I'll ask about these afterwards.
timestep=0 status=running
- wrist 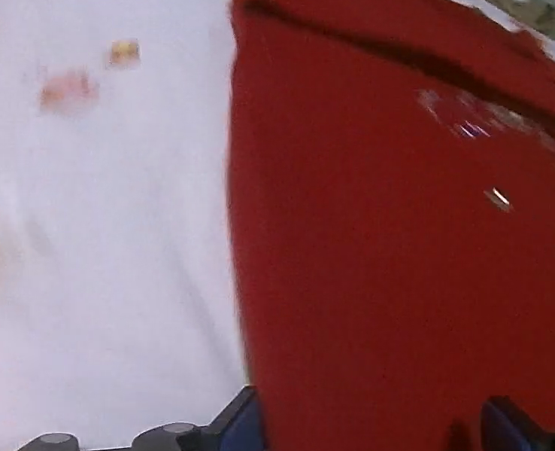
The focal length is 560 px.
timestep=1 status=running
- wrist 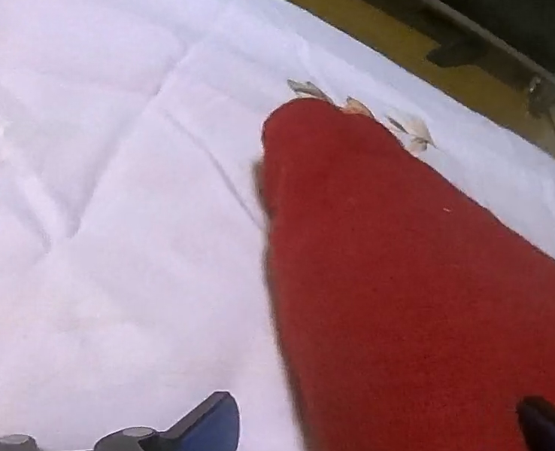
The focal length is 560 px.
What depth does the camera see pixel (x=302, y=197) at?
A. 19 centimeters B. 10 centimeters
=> A. 19 centimeters
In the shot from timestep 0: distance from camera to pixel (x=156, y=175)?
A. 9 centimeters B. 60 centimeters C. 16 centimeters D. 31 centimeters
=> C. 16 centimeters
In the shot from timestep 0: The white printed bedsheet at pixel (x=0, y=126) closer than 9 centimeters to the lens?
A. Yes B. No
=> B. No
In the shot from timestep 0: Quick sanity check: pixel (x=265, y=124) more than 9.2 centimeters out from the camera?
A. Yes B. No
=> A. Yes
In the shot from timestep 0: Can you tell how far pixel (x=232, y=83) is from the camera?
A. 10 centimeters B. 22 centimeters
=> B. 22 centimeters
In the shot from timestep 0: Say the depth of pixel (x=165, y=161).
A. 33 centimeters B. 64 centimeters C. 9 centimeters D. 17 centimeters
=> D. 17 centimeters
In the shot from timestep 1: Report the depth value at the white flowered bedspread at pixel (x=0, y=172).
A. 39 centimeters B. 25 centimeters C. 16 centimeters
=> C. 16 centimeters
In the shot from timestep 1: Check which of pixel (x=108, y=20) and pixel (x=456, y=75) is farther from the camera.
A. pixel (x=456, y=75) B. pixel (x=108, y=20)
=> A. pixel (x=456, y=75)
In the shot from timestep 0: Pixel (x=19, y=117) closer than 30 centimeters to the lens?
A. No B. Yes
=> B. Yes
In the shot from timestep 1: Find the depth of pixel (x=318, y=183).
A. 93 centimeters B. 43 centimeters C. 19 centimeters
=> C. 19 centimeters
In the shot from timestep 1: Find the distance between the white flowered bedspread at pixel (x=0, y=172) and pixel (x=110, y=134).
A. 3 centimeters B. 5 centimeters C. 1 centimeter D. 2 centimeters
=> B. 5 centimeters
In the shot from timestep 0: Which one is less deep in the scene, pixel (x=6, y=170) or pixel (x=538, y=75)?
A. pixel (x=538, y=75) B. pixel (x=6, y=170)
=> B. pixel (x=6, y=170)
